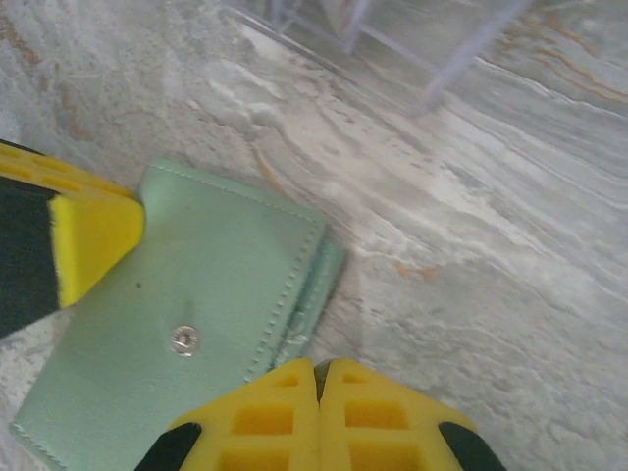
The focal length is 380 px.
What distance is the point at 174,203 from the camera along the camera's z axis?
139 millimetres

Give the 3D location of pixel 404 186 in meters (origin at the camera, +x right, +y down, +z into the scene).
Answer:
(0.029, -0.016, 0.125)

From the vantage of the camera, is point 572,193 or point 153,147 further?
point 153,147

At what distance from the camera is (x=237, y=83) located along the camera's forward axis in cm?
14.8

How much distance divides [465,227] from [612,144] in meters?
0.05

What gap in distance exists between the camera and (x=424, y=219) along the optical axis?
0.12 m

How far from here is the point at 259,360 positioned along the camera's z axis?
0.11 meters

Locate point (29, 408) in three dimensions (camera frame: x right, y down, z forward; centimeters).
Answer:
(-9.9, 6.0, 13.1)

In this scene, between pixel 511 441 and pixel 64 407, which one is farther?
pixel 64 407

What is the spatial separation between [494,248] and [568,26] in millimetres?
76

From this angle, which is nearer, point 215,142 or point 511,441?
point 511,441

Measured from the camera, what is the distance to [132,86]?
16.0 cm

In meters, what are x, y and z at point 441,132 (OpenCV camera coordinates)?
(0.041, -0.034, 0.125)

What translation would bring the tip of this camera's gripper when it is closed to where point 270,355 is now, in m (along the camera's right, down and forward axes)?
(-0.014, 0.000, 0.019)

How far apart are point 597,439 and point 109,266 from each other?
0.497ft

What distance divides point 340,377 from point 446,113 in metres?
0.09

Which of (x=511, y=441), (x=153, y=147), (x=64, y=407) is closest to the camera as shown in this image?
(x=511, y=441)

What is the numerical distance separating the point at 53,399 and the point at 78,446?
1.9cm

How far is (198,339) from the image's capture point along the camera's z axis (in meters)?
0.12

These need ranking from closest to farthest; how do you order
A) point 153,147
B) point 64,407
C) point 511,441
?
point 511,441 < point 64,407 < point 153,147

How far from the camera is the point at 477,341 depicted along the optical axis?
111 mm

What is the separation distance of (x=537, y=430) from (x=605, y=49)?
11.5 centimetres

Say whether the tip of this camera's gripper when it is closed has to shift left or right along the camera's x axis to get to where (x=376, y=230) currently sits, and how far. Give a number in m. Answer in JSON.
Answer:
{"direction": "right", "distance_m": 0.019}

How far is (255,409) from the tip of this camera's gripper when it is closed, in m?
0.03

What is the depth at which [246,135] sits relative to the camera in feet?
0.47

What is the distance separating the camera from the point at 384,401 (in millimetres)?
71

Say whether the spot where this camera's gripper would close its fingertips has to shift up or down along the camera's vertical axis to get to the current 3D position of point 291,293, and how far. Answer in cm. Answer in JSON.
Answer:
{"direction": "up", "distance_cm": 1.8}
